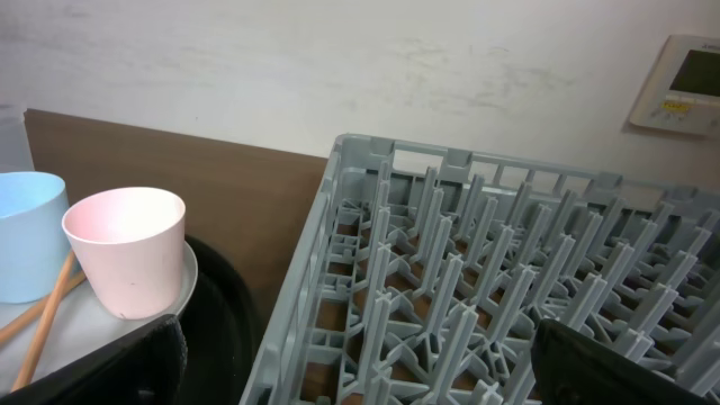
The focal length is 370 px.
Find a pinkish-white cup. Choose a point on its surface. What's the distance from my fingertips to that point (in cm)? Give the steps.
Where the fingertips would meet: pixel (356, 335), depth: about 9.5 cm
Pinkish-white cup: pixel (127, 248), depth: about 24.1 cm
Ahead = object depth - fingertip depth = 24.1 - 9.5 = 14.6 cm
Right of the fingertips: about -15.2 cm
Down from the fingertips: about -0.4 cm
Distance = sqrt(ahead^2 + right^2 + down^2) = sqrt(14.6^2 + (-15.2)^2 + (-0.4)^2) = 21.1 cm
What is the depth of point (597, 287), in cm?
26.5
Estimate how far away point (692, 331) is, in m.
0.351
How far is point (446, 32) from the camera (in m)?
0.524
